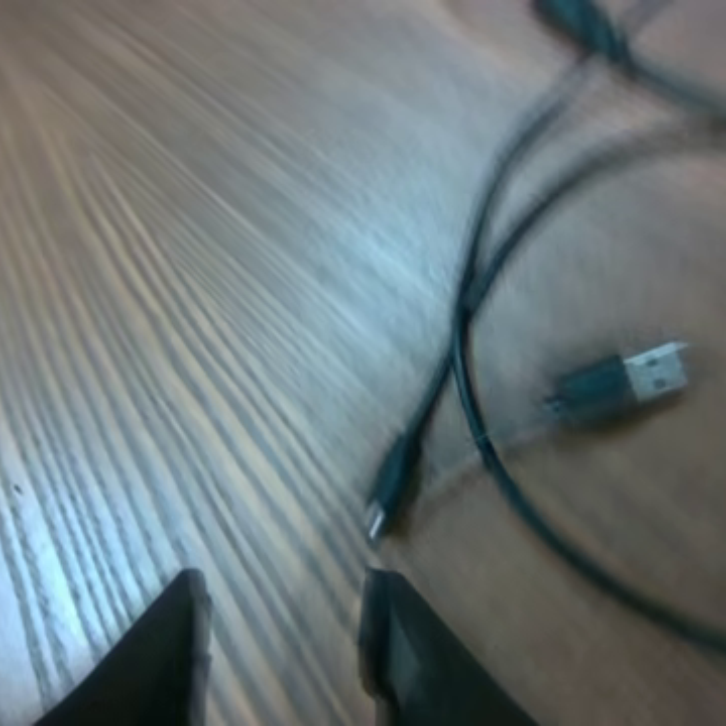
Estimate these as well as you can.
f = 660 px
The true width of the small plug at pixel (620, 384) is 1.5 cm.
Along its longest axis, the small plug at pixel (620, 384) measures 3.4 cm.
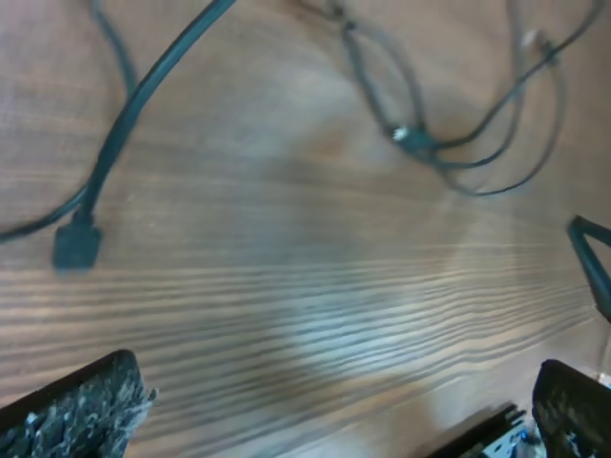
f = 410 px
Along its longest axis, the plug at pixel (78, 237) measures 2.2 cm.
